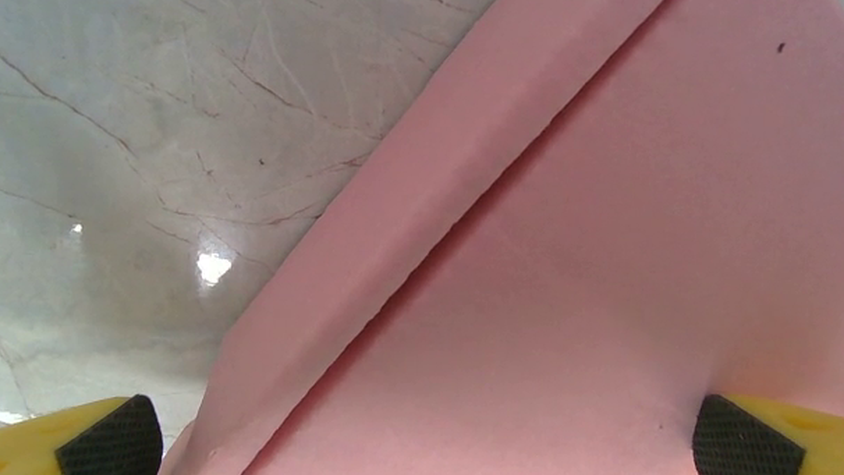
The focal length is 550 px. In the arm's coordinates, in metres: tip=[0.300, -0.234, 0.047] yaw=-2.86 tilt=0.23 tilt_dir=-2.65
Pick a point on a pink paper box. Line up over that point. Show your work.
Pink paper box: pixel (610, 226)
Where the gripper would land: (425, 424)
Error right in the picture ≈ 0.024 m
Error up in the picture ≈ 0.038 m
Picture right, in the arm's axes = (cos(yaw), sin(yaw)) = (cos(-2.86), sin(-2.86)) = (-0.961, -0.278)
Picture up, in the arm's axes = (-sin(yaw), cos(yaw)) = (0.278, -0.961)
Move = error right × picture right + error up × picture up = 0.024 × (-0.961, -0.278) + 0.038 × (0.278, -0.961) = (-0.013, -0.043) m
Target = tip + move = (0.300, -0.234) + (-0.013, -0.043) = (0.287, -0.277) m
Distance to move = √((-0.013)² + (-0.043)²) = 0.045 m
Lined up already (within 0.02 m)? 0.045 ≥ 0.02, so no
